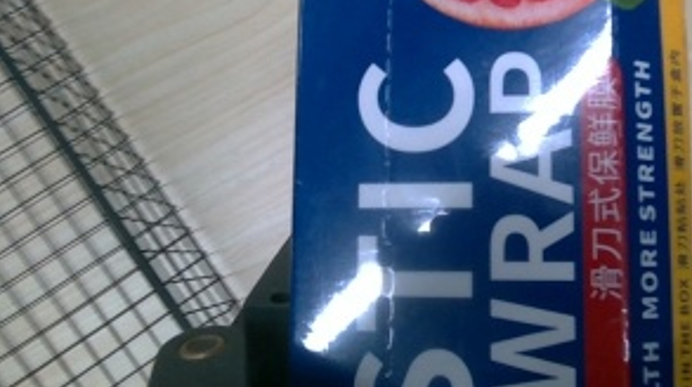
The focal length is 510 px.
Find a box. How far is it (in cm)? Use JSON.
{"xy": [494, 371], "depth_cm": 6.7}
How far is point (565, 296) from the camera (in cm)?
6.8
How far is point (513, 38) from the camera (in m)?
0.070
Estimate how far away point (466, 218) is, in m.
0.069
